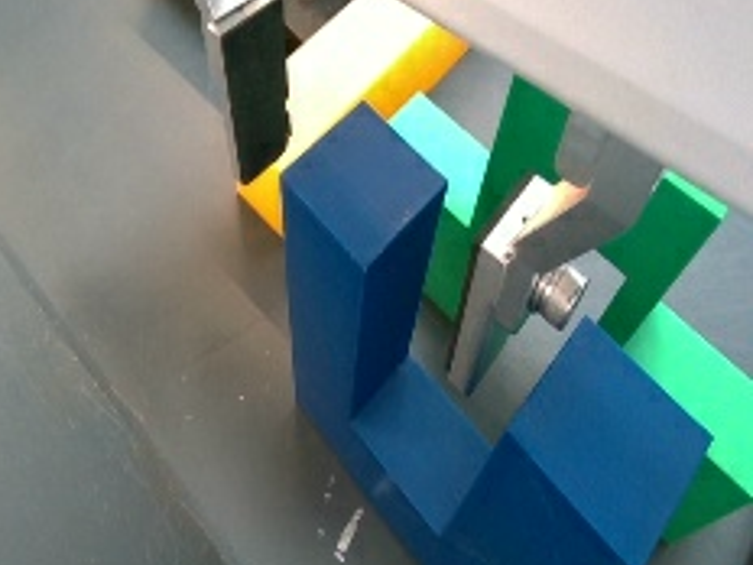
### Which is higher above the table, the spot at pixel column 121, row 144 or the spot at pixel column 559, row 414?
spot at pixel column 559, row 414

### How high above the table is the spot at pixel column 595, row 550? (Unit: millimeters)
94

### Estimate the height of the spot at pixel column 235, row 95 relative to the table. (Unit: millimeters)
84

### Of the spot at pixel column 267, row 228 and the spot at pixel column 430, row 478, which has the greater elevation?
spot at pixel column 430, row 478

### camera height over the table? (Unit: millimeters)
193

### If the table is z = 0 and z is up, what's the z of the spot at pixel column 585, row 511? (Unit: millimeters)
99

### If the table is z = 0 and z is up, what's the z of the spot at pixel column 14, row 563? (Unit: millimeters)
50

